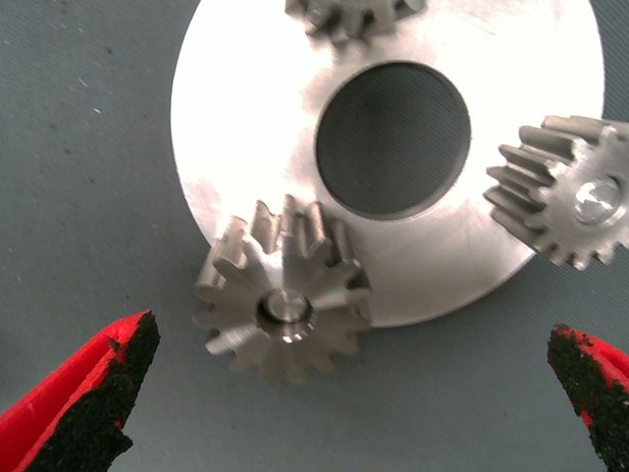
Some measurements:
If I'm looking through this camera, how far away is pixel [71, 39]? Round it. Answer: approx. 12 cm
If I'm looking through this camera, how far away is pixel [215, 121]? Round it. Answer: approx. 12 cm
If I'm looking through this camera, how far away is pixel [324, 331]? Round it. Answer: approx. 11 cm
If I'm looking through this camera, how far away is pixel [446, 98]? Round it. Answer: approx. 13 cm
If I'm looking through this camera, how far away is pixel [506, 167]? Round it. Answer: approx. 13 cm
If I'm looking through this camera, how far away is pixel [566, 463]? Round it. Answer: approx. 21 cm
